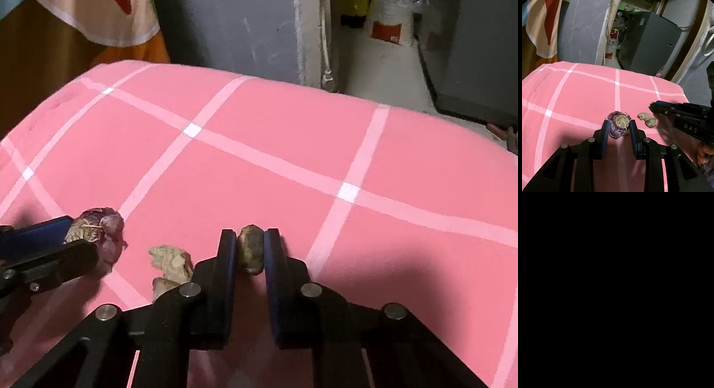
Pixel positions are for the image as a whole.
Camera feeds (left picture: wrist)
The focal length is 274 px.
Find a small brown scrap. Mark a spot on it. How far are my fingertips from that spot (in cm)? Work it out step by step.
Where the fingertips would meet: at (248, 241), depth ≈ 12.9 cm
Small brown scrap: at (250, 247), depth ≈ 11.6 cm
Forward = object depth − fingertip depth = 11.6 − 12.9 = -1.3 cm
Right of the fingertips ≈ 0.1 cm
Down from the fingertips ≈ -0.1 cm
Straight-line distance = √(forward² + right² + down²) = √((-1.3)² + 0.1² + (-0.1)²) = 1.3 cm
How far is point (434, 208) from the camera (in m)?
0.11
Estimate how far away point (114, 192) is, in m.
0.16
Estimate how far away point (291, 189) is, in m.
0.14
